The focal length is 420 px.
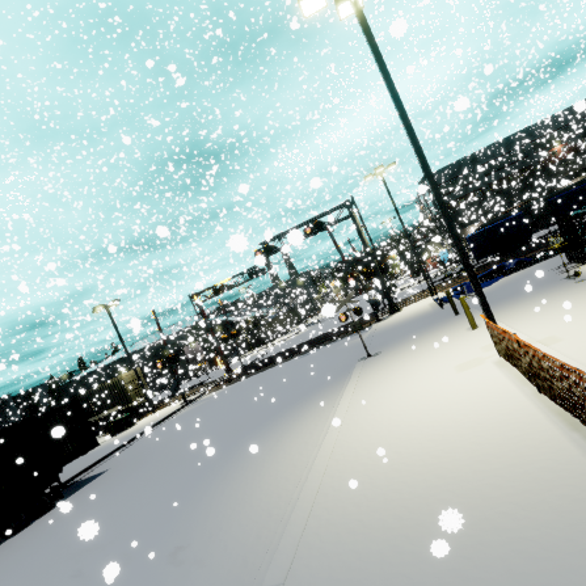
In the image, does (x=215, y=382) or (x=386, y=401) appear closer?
(x=386, y=401)

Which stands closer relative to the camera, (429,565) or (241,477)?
(429,565)

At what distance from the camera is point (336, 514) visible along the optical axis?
19.5 feet

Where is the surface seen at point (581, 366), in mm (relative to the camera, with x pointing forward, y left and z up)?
(7037, -5166, -1317)

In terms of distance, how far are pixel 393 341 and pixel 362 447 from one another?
429 inches

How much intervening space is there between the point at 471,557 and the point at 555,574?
2.63 ft

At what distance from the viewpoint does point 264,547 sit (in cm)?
654

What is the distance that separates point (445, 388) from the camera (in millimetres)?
9169

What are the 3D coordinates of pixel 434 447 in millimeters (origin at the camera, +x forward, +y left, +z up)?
(6600, -2339, -2545)

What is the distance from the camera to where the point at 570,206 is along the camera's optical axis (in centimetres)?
2649

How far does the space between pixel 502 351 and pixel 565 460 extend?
436 cm

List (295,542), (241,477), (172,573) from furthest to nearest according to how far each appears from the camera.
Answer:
(241,477), (172,573), (295,542)

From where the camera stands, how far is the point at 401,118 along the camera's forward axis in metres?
10.1

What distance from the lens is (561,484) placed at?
4.33m

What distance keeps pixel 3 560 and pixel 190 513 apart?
756cm

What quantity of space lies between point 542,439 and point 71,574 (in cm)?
985

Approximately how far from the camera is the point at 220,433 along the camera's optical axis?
16.9 metres

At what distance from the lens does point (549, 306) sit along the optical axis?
12.8 m

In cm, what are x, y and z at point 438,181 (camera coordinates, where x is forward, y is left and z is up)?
(6778, -2408, 1812)

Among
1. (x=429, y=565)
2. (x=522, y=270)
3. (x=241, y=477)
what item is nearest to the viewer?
(x=429, y=565)

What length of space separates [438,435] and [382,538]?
2.55 metres

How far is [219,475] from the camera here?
11385 millimetres

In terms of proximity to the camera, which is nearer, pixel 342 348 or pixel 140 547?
pixel 140 547
